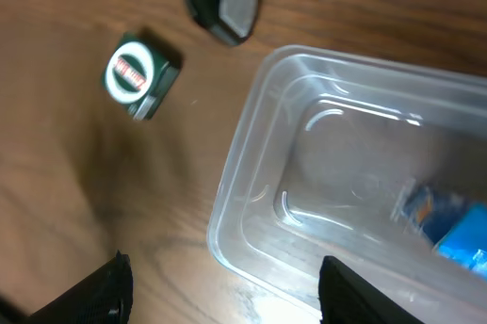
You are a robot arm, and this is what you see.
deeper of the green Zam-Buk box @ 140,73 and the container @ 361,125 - The green Zam-Buk box
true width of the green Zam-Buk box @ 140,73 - 6.2 cm
